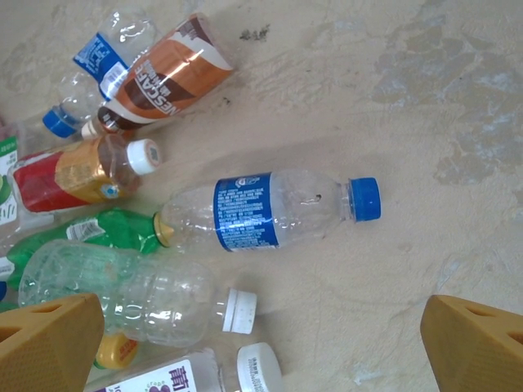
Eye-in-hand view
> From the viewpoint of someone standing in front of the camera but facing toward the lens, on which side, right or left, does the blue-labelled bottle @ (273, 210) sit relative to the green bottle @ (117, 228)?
Left.
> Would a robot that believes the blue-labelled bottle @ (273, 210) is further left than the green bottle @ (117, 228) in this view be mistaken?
Yes.
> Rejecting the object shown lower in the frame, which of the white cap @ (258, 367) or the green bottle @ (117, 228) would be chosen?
The green bottle.
